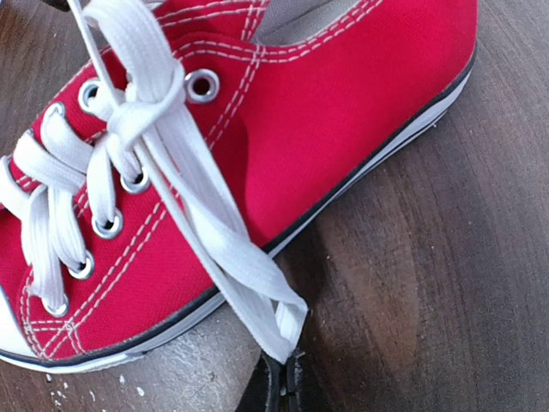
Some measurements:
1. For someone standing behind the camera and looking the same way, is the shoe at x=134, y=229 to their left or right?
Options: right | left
left
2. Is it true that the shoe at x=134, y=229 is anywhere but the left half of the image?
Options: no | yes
no
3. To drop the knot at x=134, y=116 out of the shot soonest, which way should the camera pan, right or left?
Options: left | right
right
